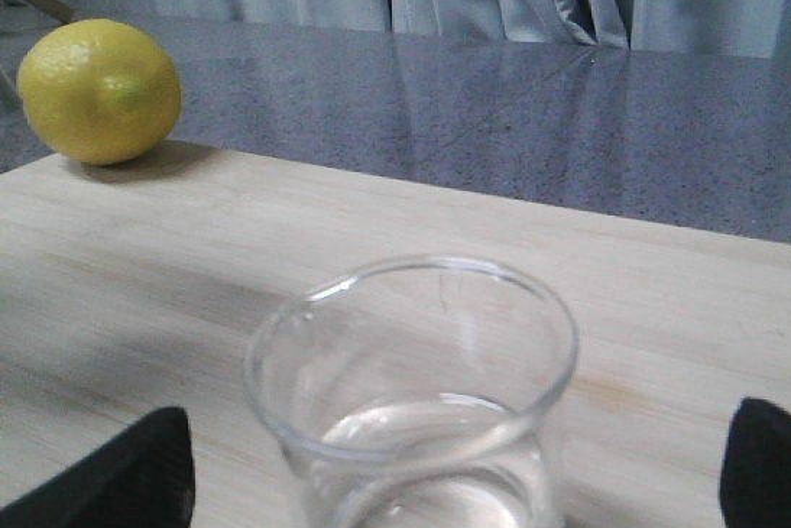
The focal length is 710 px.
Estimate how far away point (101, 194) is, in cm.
30.8
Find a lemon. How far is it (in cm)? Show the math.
Pixel: (97, 84)
Edge pixels: (80, 20), (120, 160)
Span in the image = √((120 − 80)² + (160 − 20)²) = 146 px
Actual span ≈ 6.2 cm
Distance = focal length × actual span ÷ span in the image = 710 × 6.2 ÷ 146 = 30.2 cm
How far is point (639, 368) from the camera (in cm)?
18.9
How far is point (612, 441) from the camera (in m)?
0.166
